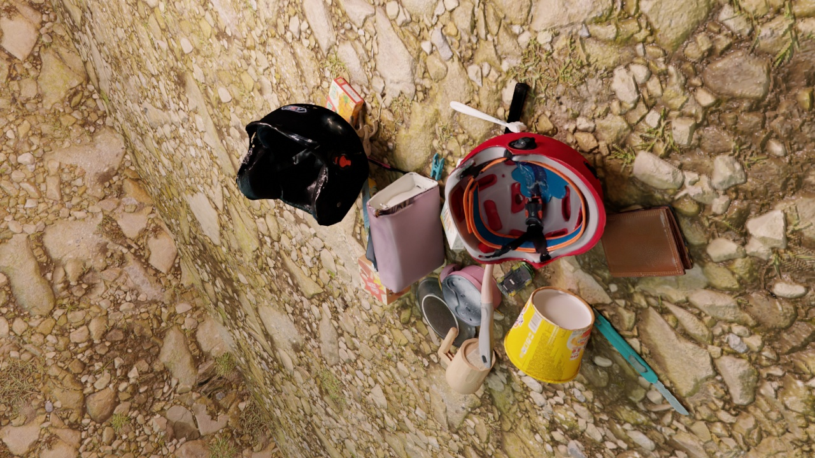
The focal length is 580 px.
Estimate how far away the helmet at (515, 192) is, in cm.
87.5
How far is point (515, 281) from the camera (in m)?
1.043
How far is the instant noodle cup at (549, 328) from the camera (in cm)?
98.5
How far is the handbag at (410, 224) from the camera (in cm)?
115.6
